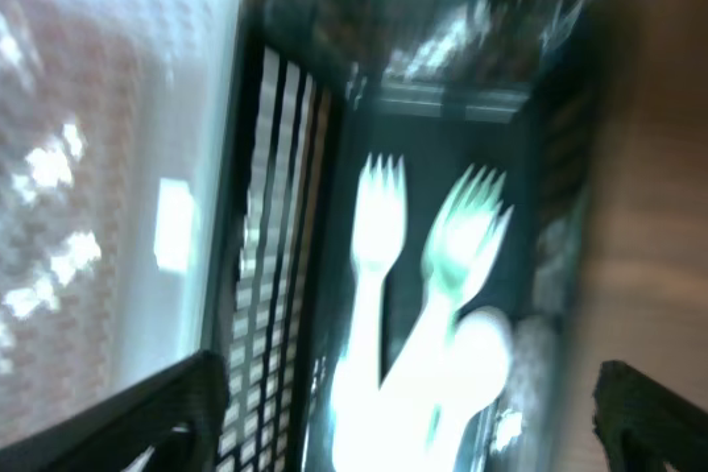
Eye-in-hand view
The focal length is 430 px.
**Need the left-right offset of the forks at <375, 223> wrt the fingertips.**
left by 1.9 centimeters

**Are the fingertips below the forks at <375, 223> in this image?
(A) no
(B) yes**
(B)

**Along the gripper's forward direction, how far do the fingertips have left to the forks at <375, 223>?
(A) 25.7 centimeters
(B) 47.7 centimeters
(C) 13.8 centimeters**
(C)

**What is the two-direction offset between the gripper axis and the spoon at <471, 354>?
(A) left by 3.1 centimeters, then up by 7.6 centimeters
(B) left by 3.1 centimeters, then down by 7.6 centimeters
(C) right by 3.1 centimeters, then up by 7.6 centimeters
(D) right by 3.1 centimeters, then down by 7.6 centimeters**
(D)

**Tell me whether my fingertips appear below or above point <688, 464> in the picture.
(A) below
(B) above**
(B)

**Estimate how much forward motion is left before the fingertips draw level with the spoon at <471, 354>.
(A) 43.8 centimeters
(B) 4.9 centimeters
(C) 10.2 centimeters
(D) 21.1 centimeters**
(C)

